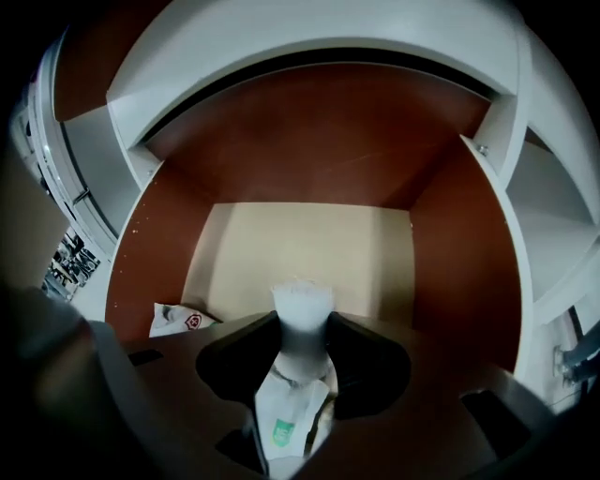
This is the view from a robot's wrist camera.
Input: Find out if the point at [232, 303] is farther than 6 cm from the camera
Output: Yes.
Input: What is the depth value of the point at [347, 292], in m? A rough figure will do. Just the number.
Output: 0.14
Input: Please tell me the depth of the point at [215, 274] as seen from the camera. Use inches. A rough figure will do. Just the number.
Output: 6
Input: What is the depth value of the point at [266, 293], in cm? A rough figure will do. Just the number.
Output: 15
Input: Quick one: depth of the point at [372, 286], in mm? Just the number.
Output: 137
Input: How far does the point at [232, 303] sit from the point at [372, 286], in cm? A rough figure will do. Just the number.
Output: 16
